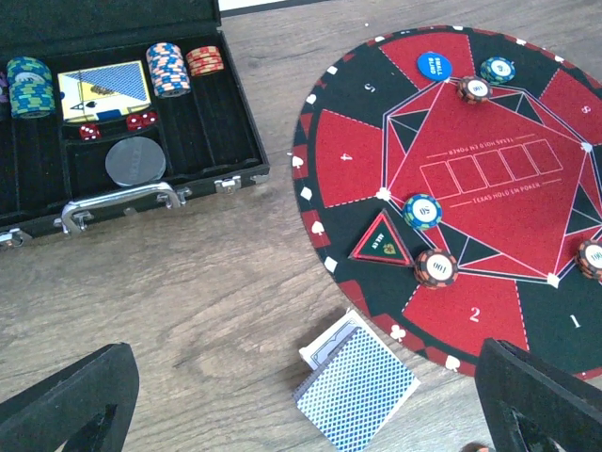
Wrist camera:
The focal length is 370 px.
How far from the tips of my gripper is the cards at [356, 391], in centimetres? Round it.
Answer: 23 cm
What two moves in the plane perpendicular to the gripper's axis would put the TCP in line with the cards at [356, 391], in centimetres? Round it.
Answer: 4 cm right, 18 cm down
